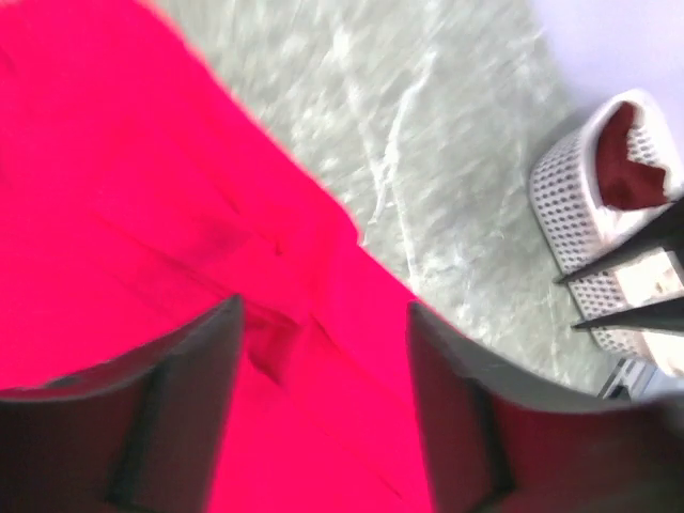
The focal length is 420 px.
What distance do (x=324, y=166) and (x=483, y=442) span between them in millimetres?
338

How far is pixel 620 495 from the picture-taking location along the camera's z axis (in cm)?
4.1

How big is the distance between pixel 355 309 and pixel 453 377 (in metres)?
0.29

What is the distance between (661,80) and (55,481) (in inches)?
29.15

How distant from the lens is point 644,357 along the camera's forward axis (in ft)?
1.75

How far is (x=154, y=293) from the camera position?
0.943 feet

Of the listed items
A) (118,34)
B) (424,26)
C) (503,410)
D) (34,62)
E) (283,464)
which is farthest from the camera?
(424,26)

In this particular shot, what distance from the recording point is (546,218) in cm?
52.5

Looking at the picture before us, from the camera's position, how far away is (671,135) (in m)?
0.58

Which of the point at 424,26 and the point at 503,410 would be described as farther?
the point at 424,26

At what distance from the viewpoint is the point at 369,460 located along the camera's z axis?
372 millimetres

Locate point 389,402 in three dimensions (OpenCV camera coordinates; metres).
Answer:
(0.046, 0.134, 0.390)

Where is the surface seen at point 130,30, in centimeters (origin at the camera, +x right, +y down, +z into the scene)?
(-15.0, -16.3, 29.6)

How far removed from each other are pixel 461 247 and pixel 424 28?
25.4cm

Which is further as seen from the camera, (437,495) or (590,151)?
(590,151)

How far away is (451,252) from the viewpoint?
458 millimetres

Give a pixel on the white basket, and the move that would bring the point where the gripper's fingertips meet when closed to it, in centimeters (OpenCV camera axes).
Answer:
(566, 203), offset (27.2, -8.3, 33.8)

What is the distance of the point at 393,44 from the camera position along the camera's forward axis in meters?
0.45
